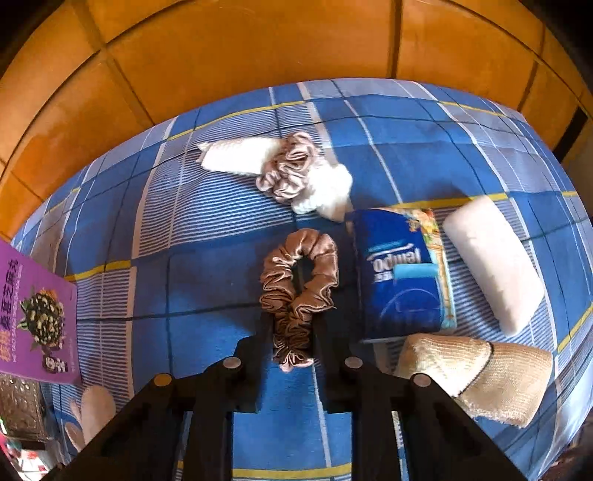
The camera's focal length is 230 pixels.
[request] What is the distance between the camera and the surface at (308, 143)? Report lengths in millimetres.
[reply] ~129mm
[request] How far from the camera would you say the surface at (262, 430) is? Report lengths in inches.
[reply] ~3.9in
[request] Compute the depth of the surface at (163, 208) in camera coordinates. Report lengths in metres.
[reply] ~0.171m
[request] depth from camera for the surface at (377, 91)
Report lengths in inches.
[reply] ~8.2in
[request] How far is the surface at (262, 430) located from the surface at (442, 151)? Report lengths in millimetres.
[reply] ~258mm
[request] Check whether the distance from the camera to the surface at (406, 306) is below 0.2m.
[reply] Yep
